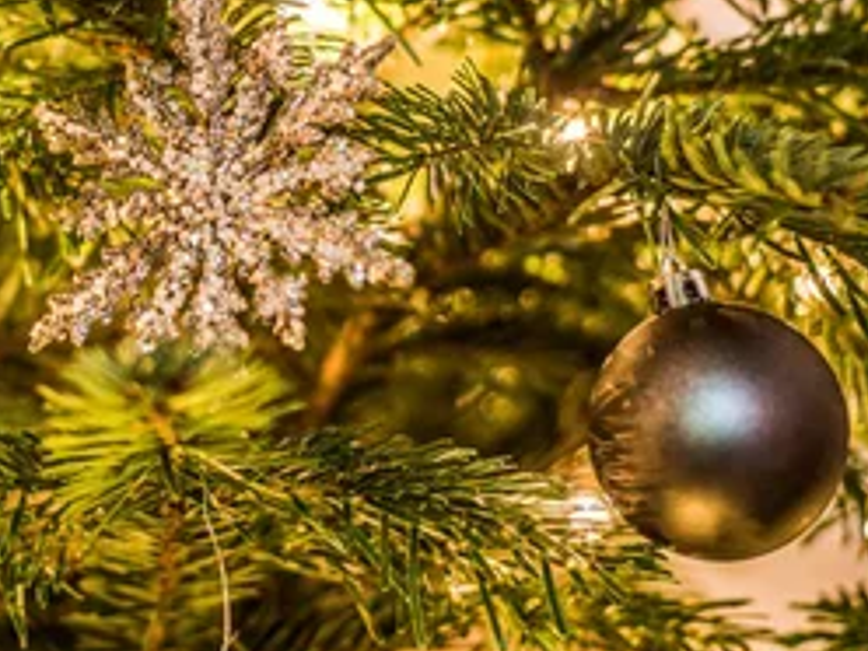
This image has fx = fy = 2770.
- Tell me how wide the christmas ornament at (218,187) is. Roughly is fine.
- roughly 83 mm
